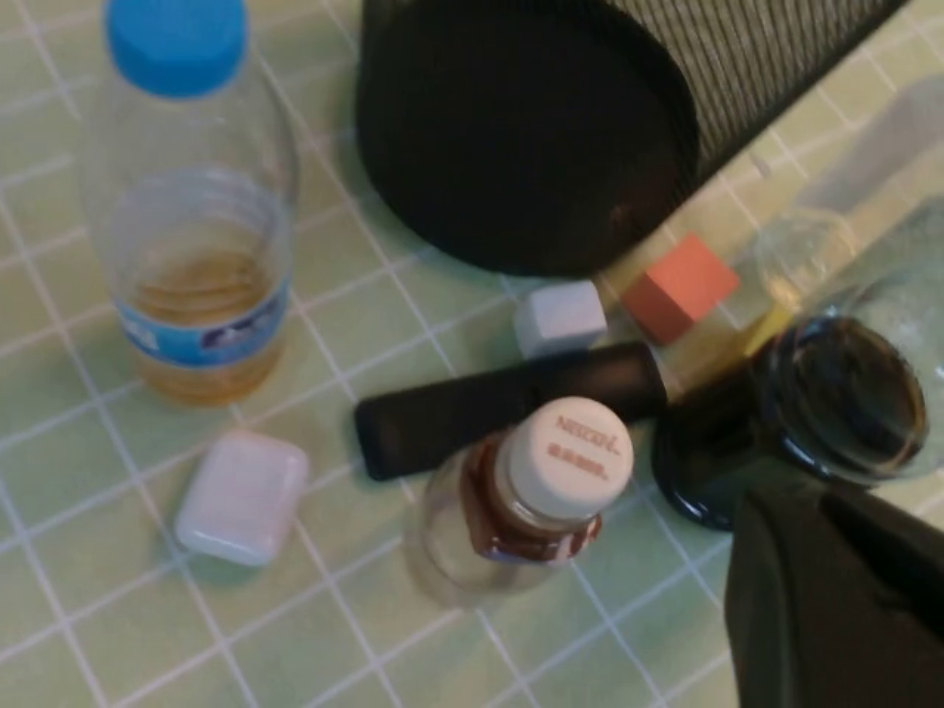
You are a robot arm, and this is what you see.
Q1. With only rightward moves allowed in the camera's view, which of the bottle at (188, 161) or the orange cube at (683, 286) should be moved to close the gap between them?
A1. the bottle

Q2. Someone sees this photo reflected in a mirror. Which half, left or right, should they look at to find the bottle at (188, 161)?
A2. right

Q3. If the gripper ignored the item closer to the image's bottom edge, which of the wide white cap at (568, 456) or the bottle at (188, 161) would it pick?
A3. the bottle

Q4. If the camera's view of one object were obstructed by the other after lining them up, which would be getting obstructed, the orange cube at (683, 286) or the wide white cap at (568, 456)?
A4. the orange cube

